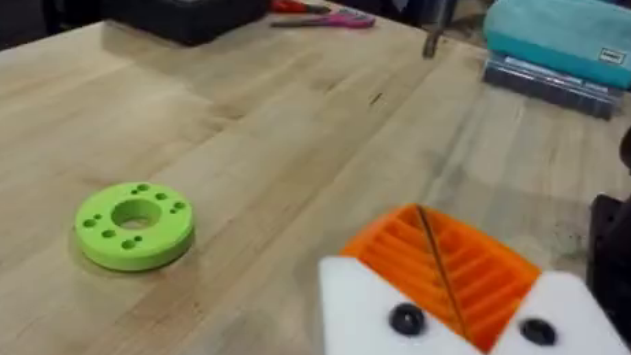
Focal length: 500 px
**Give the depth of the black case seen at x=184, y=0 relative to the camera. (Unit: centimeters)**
Approx. 68.3 centimeters

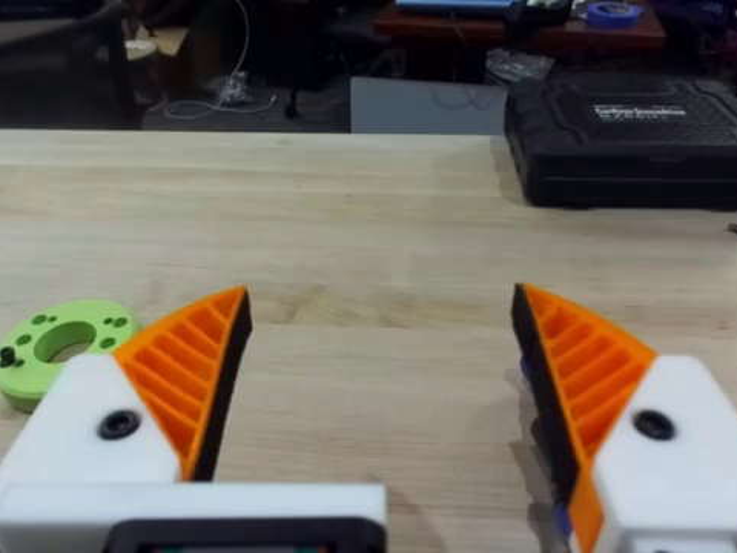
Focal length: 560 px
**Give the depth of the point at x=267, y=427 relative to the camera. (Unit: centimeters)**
Approx. 34.0 centimeters

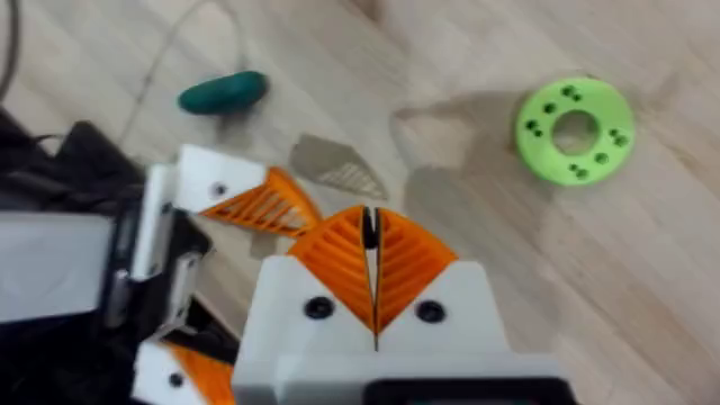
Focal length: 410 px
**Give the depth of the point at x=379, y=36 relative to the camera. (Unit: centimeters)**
Approx. 37.1 centimeters

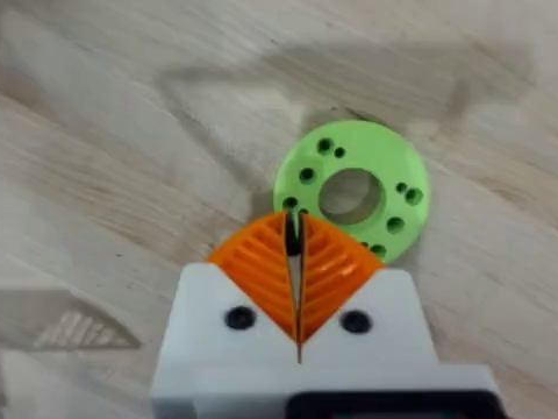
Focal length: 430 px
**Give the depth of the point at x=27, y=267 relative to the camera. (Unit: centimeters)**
Approx. 27.5 centimeters

